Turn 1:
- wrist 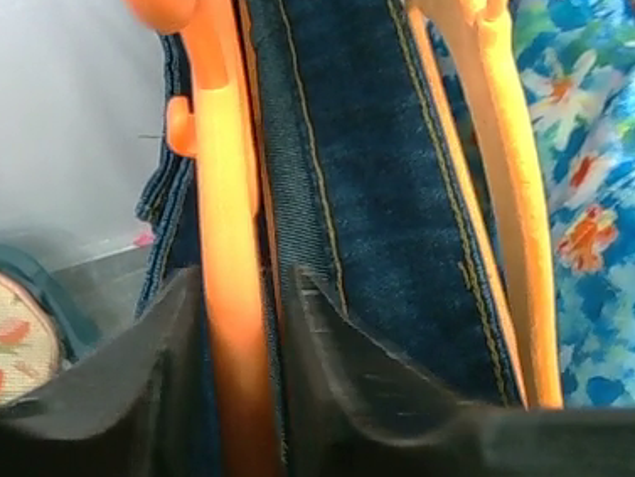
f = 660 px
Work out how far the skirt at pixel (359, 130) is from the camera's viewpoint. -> 5.9 inches.
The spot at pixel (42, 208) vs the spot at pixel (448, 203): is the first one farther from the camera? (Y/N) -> Y.
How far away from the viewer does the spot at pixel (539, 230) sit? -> 5.8 inches.
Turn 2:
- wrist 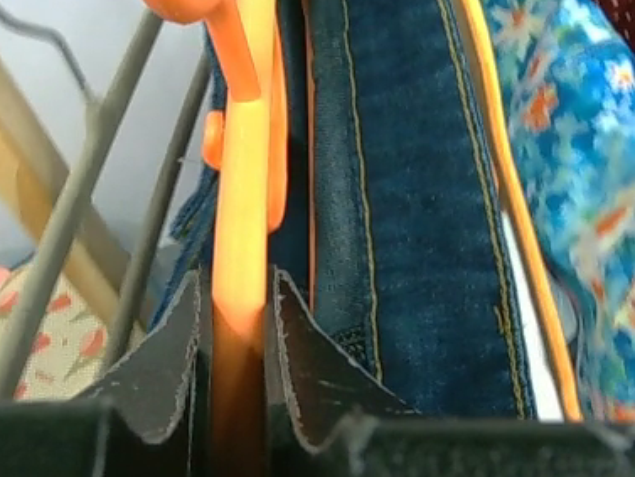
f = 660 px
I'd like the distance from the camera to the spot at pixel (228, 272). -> 4.8 inches.
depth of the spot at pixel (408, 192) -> 7.5 inches.
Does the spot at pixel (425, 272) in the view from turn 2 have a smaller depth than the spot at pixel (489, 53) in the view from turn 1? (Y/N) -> N.
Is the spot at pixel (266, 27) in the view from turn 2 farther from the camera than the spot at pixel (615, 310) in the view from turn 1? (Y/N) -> N.
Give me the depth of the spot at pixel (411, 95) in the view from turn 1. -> 6.0 inches.
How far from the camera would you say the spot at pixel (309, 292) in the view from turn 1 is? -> 4.9 inches.
